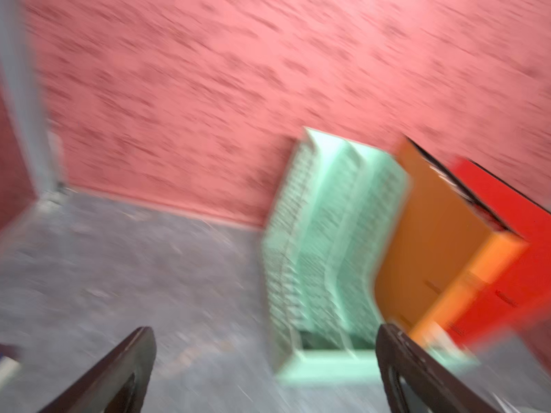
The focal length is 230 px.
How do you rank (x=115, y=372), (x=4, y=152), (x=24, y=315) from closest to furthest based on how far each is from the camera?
(x=115, y=372) → (x=24, y=315) → (x=4, y=152)

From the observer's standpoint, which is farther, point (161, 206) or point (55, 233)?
point (161, 206)

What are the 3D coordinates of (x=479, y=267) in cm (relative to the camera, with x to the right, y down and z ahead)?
(22.8, 6.5, 27.0)

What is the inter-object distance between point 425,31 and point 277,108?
0.27 m

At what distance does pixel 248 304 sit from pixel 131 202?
13.38 inches

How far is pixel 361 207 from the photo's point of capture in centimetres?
46.4

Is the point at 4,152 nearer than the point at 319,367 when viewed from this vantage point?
No

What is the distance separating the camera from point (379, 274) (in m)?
0.45

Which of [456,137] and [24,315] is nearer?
[24,315]

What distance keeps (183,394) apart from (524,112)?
2.553 ft

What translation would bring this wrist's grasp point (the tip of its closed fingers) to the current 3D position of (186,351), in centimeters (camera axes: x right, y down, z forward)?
(-12.9, 15.3, 24.6)

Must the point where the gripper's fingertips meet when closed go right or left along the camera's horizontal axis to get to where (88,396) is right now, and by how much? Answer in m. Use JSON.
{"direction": "left", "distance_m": 0.046}

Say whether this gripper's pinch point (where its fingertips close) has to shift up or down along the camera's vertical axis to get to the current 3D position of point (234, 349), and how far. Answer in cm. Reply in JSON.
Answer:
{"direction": "down", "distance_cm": 16.2}

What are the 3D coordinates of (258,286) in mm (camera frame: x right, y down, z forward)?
(-35, 151, 465)

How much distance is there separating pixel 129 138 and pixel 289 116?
32.9cm

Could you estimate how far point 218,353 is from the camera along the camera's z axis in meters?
0.35

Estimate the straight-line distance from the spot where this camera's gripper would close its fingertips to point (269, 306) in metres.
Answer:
0.37

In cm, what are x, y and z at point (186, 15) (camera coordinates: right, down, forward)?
(-14.3, -28.6, 36.2)

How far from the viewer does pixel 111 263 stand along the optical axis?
397 mm

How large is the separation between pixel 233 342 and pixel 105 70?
0.49m

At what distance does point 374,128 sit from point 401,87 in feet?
0.26

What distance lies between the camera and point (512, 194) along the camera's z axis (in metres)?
0.38

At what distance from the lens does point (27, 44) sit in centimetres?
35.7

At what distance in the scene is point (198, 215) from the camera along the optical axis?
550 mm

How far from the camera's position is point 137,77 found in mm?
403

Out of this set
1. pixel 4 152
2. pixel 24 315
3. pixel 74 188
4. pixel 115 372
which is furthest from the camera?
pixel 74 188

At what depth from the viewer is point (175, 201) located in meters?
0.55
